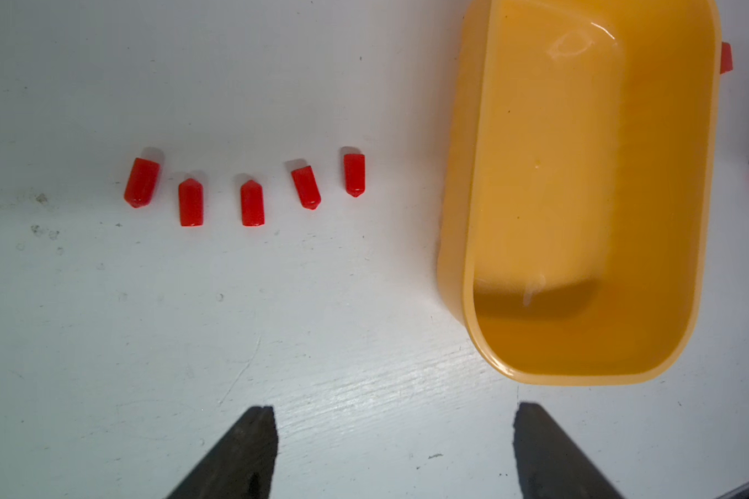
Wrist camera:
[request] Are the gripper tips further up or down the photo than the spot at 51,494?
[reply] up
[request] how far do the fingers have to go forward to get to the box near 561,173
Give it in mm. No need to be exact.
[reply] 194 mm
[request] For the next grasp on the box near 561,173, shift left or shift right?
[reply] right
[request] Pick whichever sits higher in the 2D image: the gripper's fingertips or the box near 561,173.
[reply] the box near 561,173
